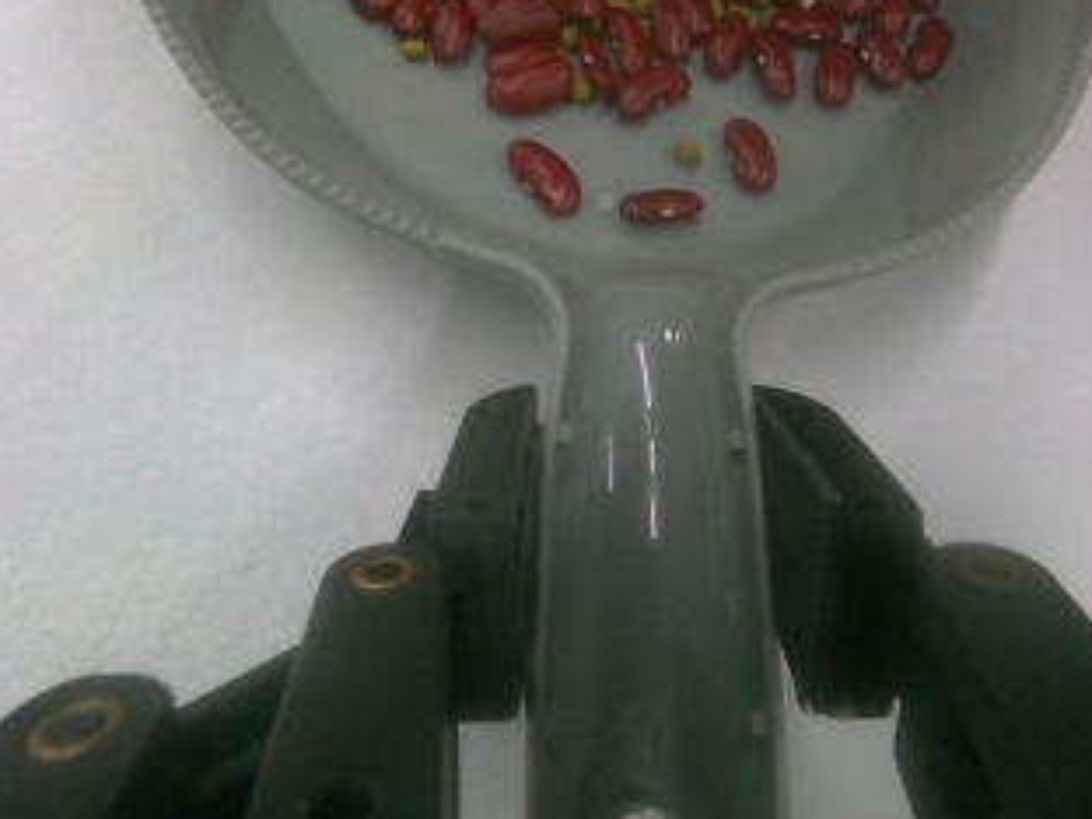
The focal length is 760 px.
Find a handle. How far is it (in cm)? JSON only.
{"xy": [656, 719], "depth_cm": 7.3}
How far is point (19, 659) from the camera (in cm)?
11.6
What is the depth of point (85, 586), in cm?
12.0
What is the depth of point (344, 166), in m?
0.131
